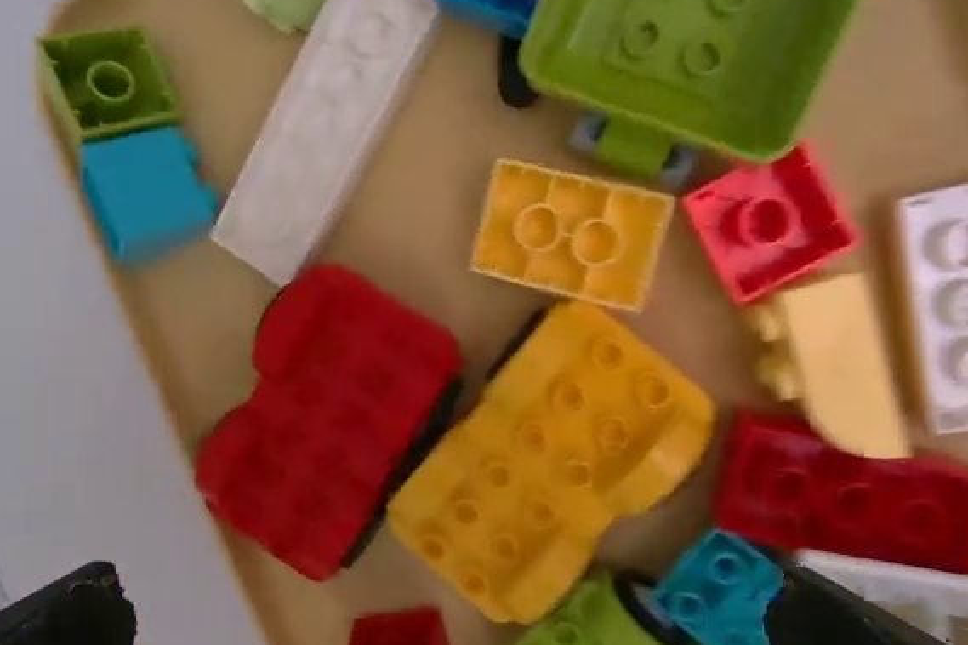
[request] Please report the left/right offset of the yellow brick at pixel <572, 234> from the gripper. I need it in cm.
[reply] right: 3.5
[request] Please report the left/right offset of the small red brick at pixel <769, 223> from the gripper. I need it in cm.
[reply] right: 8.6
[request] Please report the left/right offset of the white brick at pixel <329, 119> from the gripper. I need it in cm.
[reply] left: 3.5
[request] Using the camera on my hand, how far up or down is the yellow brick at pixel <572, 234> from where I point (cm)?
[reply] up: 2.4
[request] Going 8cm along the direction the fingers point: short of the small red brick at pixel <769, 223> still?
[reply] yes
[request] Given the gripper's current pointing direction, how far ahead of the fingertips is the yellow brick at pixel <572, 234> (cm)?
[reply] 10.9
[request] how far ahead along the gripper direction is the white brick at pixel <329, 119>
I need it in cm.
[reply] 14.3
